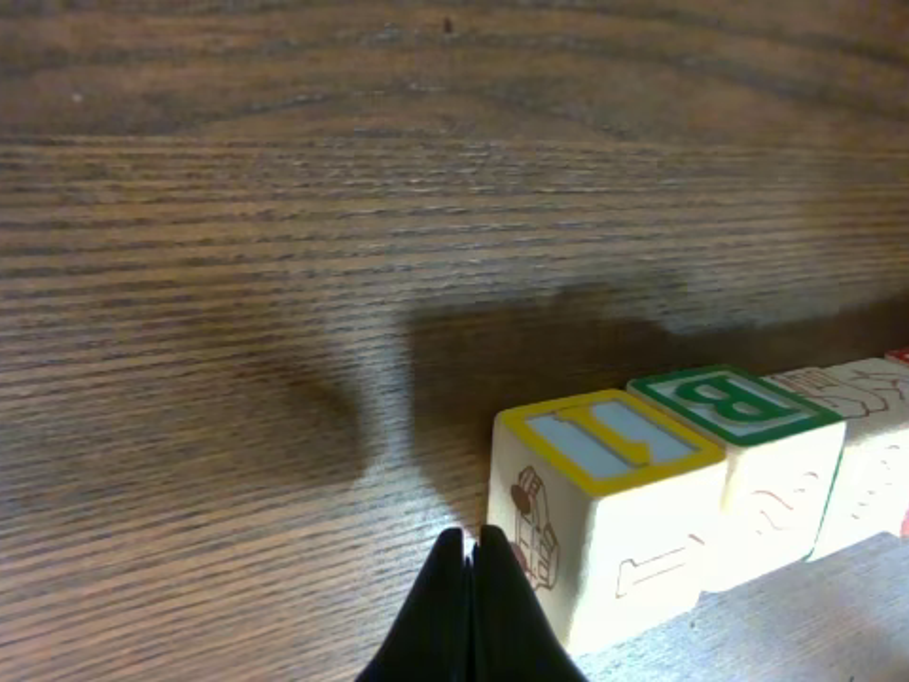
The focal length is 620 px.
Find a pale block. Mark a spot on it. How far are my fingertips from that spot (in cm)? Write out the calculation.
Where the fingertips would meet: at (470, 560), depth ≈ 9.5 cm
Pale block: at (608, 474), depth ≈ 9.4 cm
Ahead = object depth − fingertip depth = 9.4 − 9.5 = -0.1 cm
Right of the fingertips ≈ 2.1 cm
Down from the fingertips ≈ -1.3 cm
Total distance = √(ahead² + right² + down²) = √((-0.1)² + 2.1² + (-1.3)²) = 2.5 cm
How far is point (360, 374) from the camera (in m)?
0.099
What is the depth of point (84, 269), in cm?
7.7
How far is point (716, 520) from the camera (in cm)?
10.4
